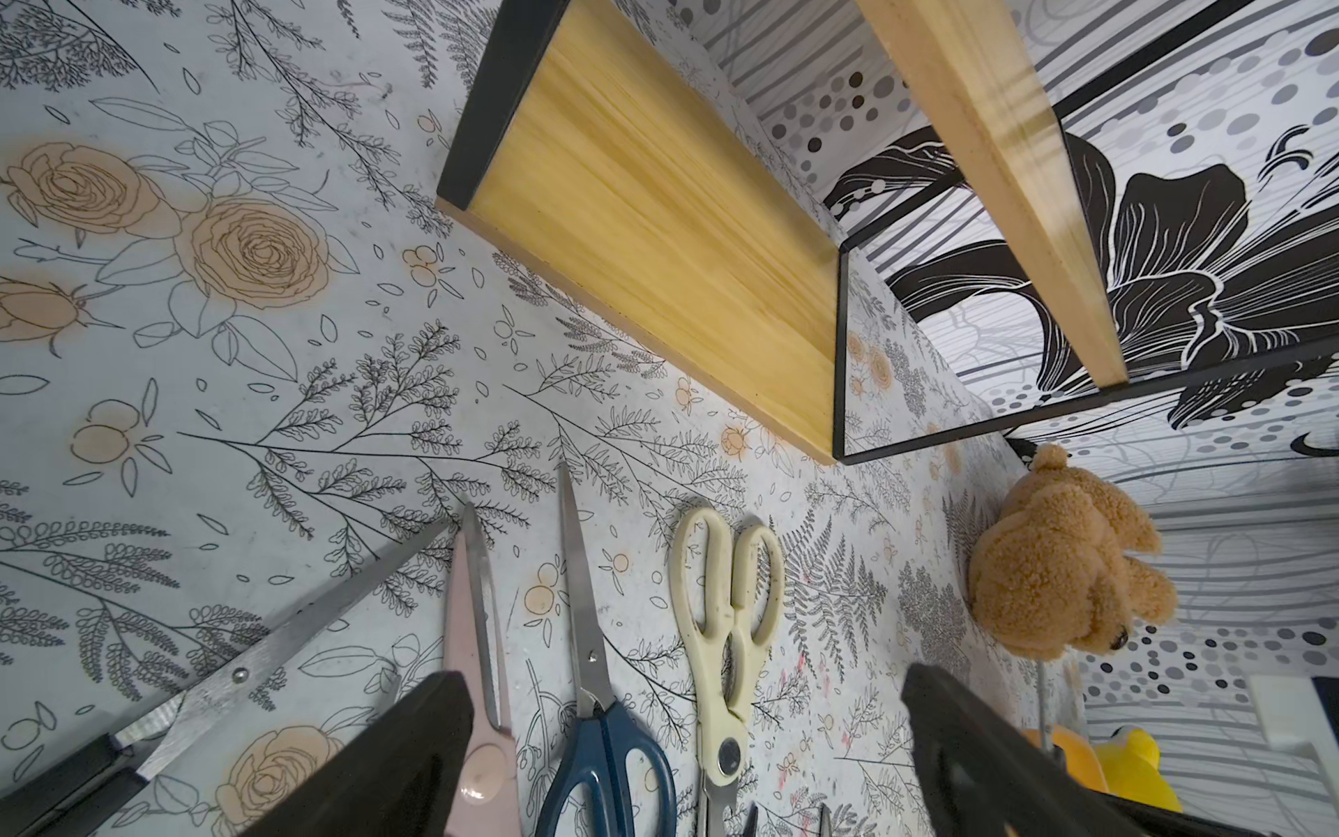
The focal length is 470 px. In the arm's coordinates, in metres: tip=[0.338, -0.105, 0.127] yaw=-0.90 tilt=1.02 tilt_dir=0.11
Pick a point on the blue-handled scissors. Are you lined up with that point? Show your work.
Blue-handled scissors: at (607, 736)
Where the gripper would land if it went straight down: (482, 648)
Error right in the image ≈ 0.052 m
Error up in the image ≈ -0.034 m
Image right, in the arm's axes = (cos(yaw), sin(yaw)) = (cos(-0.90), sin(-0.90)) = (0.622, -0.783)
Image up, in the arm's axes = (-sin(yaw), cos(yaw)) = (0.783, 0.622)
Move = error right · image right + error up · image up = 0.052 · (0.622, -0.783) + (-0.034) · (0.783, 0.622) = (0.006, -0.062) m
Goal = tip + move = (0.338, -0.105) + (0.006, -0.062) = (0.344, -0.167) m
Distance to move = √(0.006² + (-0.062)²) = 0.062 m
Lined up (within 0.02 m)? 0.062 ≥ 0.02, so no
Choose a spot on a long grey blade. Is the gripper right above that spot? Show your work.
Long grey blade: at (230, 684)
Where the gripper would land if it went straight down: (482, 648)
Error right in the image ≈ -0.069 m
Error up in the image ≈ -0.005 m
Image right, in the arm's axes = (cos(yaw), sin(yaw)) = (cos(-0.90), sin(-0.90)) = (0.622, -0.783)
Image up, in the arm's axes = (-sin(yaw), cos(yaw)) = (0.783, 0.622)
Move = error right · image right + error up · image up = -0.069 · (0.622, -0.783) + (-0.005) · (0.783, 0.622) = (-0.047, 0.051) m
Goal = tip + move = (0.338, -0.105) + (-0.047, 0.051) = (0.291, -0.054) m
Distance to move = √((-0.047)² + 0.051²) = 0.069 m
Lined up (within 0.02 m)? 0.069 ≥ 0.02, so no
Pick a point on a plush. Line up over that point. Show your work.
Plush: at (1057, 588)
Where the gripper would land if it went straight down: (482, 648)
Error right in the image ≈ 0.440 m
Error up in the image ≈ 0.021 m
Image right, in the arm's axes = (cos(yaw), sin(yaw)) = (cos(-0.90), sin(-0.90)) = (0.622, -0.783)
Image up, in the arm's axes = (-sin(yaw), cos(yaw)) = (0.783, 0.622)
Move = error right · image right + error up · image up = 0.440 · (0.622, -0.783) + 0.021 · (0.783, 0.622) = (0.290, -0.331) m
Goal = tip + move = (0.338, -0.105) + (0.290, -0.331) = (0.628, -0.436) m
Distance to move = √(0.290² + (-0.331)²) = 0.440 m
Lined up already (within 0.02 m)? 0.440 ≥ 0.02, so no
